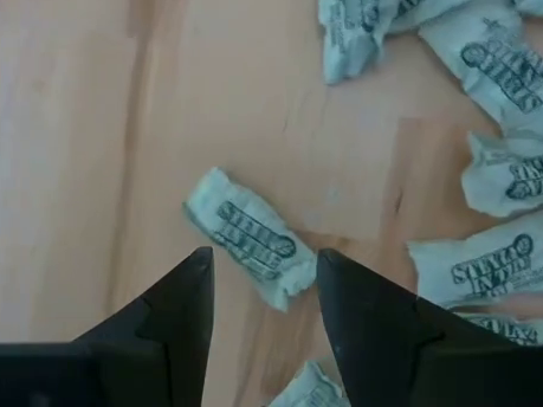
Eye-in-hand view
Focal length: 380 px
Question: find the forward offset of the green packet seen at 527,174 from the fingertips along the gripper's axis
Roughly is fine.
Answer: 3 centimetres.

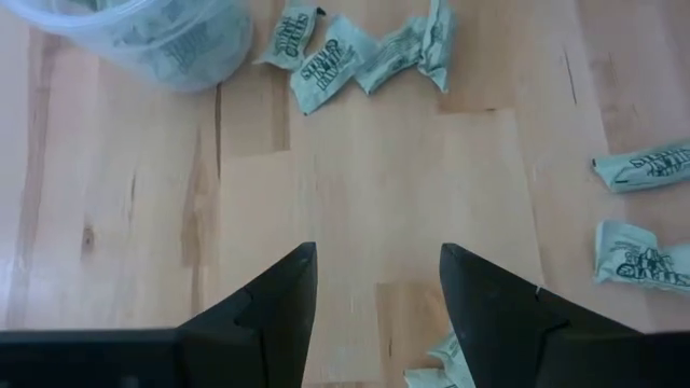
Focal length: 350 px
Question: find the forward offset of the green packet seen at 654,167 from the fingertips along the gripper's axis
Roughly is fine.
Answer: 7 centimetres.

